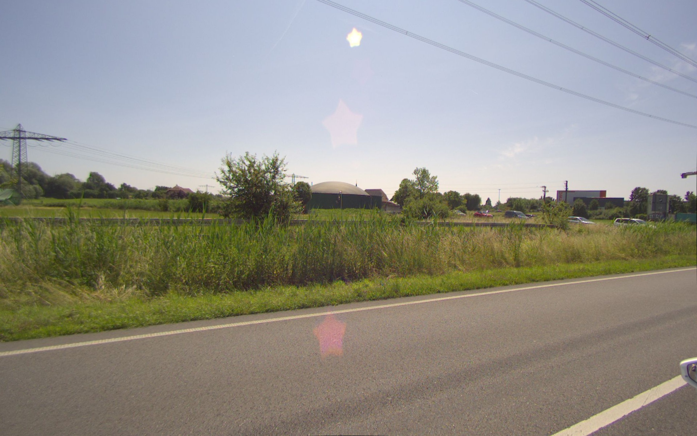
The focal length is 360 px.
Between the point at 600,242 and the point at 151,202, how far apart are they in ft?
264

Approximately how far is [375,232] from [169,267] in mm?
5328

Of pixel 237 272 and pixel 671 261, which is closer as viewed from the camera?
pixel 237 272

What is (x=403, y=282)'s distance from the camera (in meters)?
7.91

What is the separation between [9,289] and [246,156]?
35.8 feet

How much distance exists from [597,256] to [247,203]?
49.1 feet

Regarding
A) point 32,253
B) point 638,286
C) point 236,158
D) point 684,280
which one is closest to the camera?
point 32,253

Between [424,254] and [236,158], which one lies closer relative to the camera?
[424,254]

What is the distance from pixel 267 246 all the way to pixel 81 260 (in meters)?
3.62

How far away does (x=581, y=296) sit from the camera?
7.25 m

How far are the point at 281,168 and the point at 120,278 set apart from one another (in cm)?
1002

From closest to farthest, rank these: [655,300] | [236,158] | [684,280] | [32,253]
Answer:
[32,253] < [655,300] < [684,280] < [236,158]

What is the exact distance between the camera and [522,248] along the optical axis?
40.5ft

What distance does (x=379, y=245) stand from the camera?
10400mm

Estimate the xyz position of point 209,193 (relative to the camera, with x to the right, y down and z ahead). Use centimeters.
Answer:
(-3014, -545, 7594)

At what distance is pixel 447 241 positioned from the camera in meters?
11.7

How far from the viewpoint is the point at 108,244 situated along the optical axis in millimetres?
7441

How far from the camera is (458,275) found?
833 cm

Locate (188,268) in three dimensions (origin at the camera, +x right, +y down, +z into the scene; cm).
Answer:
(-337, 95, 739)

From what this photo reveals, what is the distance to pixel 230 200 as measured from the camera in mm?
16201

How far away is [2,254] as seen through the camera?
264 inches

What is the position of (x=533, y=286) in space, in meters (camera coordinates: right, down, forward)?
(4.17, 1.45, 8.17)

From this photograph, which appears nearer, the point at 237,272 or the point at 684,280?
the point at 237,272
